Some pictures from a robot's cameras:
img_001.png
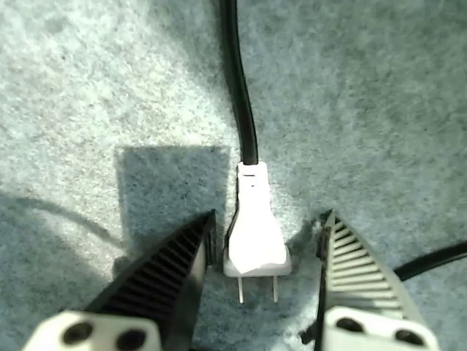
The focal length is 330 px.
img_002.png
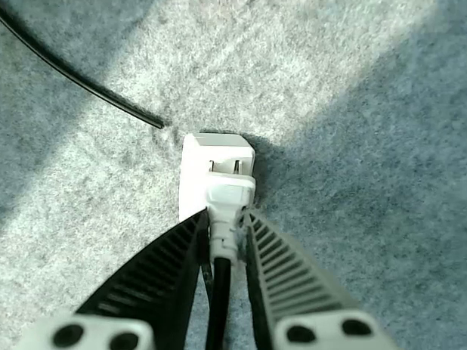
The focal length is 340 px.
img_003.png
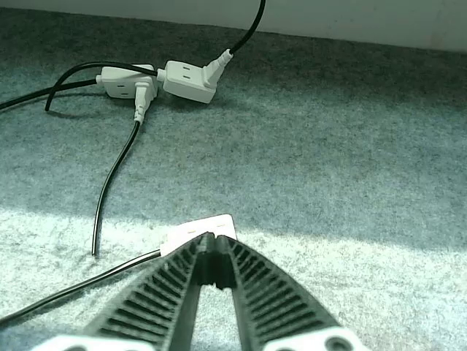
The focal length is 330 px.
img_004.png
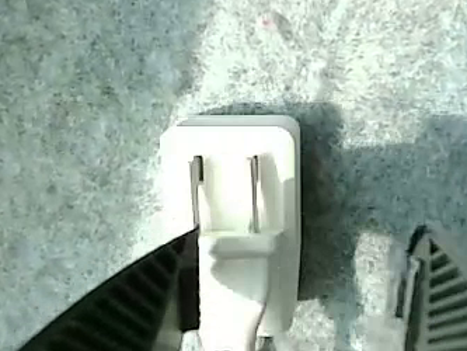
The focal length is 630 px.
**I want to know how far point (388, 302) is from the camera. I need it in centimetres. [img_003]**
24.3 centimetres, roughly.

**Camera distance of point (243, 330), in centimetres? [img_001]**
The depth is 14.3 centimetres.

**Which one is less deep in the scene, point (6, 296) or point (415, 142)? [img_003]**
That's point (6, 296).

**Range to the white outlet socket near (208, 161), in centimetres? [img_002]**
It's 14.6 centimetres away.

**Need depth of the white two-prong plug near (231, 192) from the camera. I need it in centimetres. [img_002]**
About 12.9 centimetres from the camera.

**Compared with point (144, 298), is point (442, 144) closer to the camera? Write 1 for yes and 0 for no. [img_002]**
0

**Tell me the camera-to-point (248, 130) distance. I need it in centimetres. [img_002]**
16.2 centimetres or so.

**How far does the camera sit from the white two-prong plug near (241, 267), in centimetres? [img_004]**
Around 13.4 centimetres.

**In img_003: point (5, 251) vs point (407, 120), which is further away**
It's point (407, 120).

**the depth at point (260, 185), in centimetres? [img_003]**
Depth: 29.0 centimetres.

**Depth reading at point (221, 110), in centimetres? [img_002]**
Roughly 15.8 centimetres.

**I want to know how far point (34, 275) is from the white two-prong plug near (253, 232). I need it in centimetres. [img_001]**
Just about 9.1 centimetres.

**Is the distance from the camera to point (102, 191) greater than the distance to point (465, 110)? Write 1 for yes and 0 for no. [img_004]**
1

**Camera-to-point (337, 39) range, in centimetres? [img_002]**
Around 14.3 centimetres.

